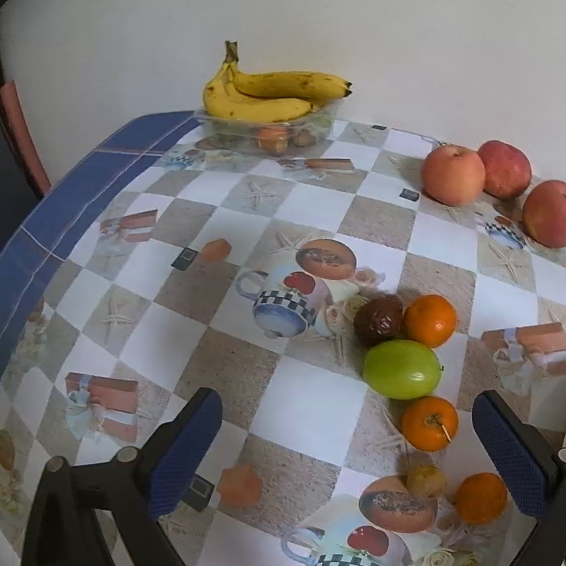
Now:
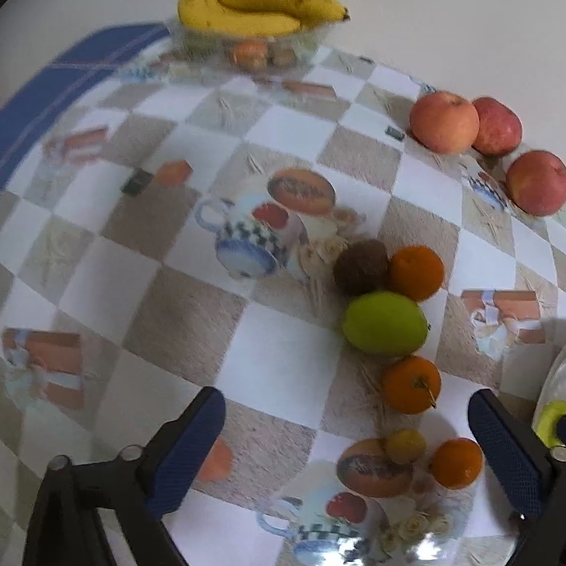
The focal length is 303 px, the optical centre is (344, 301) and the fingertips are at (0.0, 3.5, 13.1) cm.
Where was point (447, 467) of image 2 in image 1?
[470, 502]
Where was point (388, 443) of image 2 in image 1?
[410, 480]
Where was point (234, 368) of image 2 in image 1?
[267, 411]
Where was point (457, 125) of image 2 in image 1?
[462, 175]
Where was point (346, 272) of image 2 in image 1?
[362, 325]
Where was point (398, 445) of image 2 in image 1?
[419, 481]
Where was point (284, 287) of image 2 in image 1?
[312, 342]
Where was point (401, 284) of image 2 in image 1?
[414, 331]
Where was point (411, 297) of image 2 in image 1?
[424, 342]
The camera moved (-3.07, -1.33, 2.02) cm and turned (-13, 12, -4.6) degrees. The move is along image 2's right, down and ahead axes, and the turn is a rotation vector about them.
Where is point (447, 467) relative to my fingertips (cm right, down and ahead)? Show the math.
Same point in image 1: (470, 502)
Lens distortion: significant, but it mostly cancels in the depth
Without the rotation = (470, 502) rotated by (13, -12, 4.6) degrees = (380, 413)
Parallax in x = 380 - 447 = -67 px
Pixels from centre = 380 - 344 = 36 px
Depth = (focal length * move right - pixels from centre * move ahead) / parallax = (303 * (-3.07) - 36 * 2.02) / (-67) = (-930.21 - 72.72) / (-67) = -1002.93 / (-67) = 15.0 cm
Right of the camera ≈ 6.0 cm
Down from the camera ≈ 9.7 cm
From the fingertips = (right, down, depth) - fingertips = (6.0, 9.7, 15.0) - (0.0, 3.5, 13.1) = (6.0, 6.2, 1.9) cm
Is that point where the fingertips would close? no
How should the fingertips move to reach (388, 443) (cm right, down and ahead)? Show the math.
Same point in image 1: (410, 480)
Lens distortion: significant, but it mostly cancels in the depth
Without the rotation = (410, 480) rotated by (13, -12, 4.6) degrees = (332, 396)
Parallax in x = 332 - 388 = -56 px
Pixels from centre = 332 - 344 = -12 px
Depth = (focal length * move right - pixels from centre * move ahead) / parallax = (303 * (-3.07) - (-12) * 2.02) / (-56) = (-930.21 - (-24.24)) / (-56) = -905.97 / (-56) = 16.2 cm
Right of the camera ≈ 2.6 cm
Down from the camera ≈ 8.3 cm
From the fingertips = (right, down, depth) - fingertips = (2.6, 8.3, 16.2) - (0.0, 3.5, 13.1) = (2.6, 4.8, 3.1) cm
Is that point where the fingertips would close? no
